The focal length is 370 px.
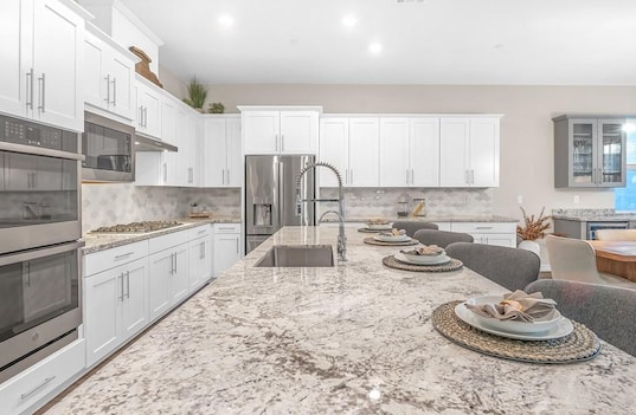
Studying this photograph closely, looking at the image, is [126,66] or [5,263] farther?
[126,66]

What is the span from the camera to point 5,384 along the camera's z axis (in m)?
1.77

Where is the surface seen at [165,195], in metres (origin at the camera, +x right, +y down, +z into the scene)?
(-1.95, -0.15, 4.83)

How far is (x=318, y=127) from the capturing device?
482 centimetres

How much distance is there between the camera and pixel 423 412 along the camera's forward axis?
48cm

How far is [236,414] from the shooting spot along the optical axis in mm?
479

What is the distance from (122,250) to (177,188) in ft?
8.51

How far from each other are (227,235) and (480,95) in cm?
416

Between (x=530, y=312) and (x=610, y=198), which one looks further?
(x=610, y=198)

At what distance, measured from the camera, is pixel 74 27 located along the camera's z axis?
2.29m

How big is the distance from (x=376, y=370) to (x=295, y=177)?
4.12 meters

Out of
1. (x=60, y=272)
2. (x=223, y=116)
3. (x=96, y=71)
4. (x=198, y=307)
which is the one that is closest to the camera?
(x=198, y=307)

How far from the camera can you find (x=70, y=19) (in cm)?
226

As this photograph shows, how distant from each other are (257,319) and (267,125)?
4.21 m

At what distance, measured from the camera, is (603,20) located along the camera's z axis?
11.0ft

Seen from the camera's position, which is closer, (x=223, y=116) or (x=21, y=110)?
(x=21, y=110)

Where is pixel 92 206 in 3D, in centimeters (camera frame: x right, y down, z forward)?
(-194, -1, 329)

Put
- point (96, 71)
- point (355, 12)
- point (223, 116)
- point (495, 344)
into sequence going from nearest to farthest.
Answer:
1. point (495, 344)
2. point (96, 71)
3. point (355, 12)
4. point (223, 116)

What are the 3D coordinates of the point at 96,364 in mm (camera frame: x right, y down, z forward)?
(-1485, 1063, 2537)

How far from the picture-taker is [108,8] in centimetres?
319

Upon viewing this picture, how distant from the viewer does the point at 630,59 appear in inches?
169

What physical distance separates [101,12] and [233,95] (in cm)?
235

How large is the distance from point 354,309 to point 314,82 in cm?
488
